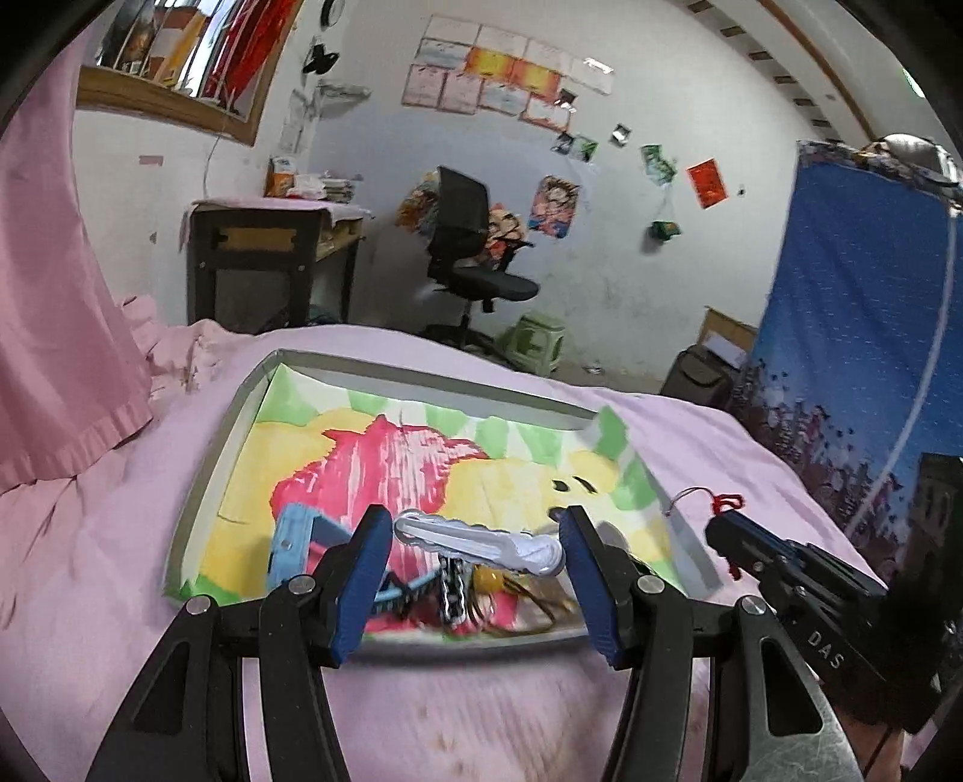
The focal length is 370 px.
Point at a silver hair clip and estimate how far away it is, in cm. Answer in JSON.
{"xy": [482, 542], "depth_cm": 10.8}
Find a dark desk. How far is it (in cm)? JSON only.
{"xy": [265, 259], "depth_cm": 77.0}
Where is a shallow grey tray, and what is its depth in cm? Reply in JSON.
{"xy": [422, 376], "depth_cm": 35.0}
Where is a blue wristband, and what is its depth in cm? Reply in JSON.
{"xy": [295, 542], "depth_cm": 14.5}
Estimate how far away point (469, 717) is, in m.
0.13
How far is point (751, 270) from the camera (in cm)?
223.8
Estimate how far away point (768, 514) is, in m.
0.38
